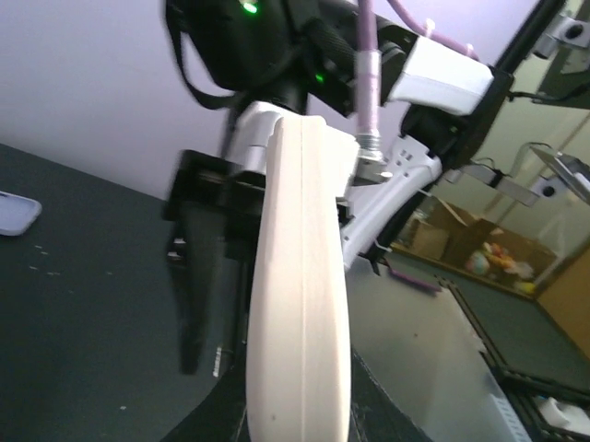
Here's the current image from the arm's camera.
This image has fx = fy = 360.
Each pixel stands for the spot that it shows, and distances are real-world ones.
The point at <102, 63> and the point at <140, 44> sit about 3.0 inches from each other.
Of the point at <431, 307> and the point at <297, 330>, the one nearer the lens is the point at <297, 330>.
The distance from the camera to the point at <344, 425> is 2.1 inches.
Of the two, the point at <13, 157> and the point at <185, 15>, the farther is the point at <13, 157>.
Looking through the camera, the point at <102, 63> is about 24.5 inches away.
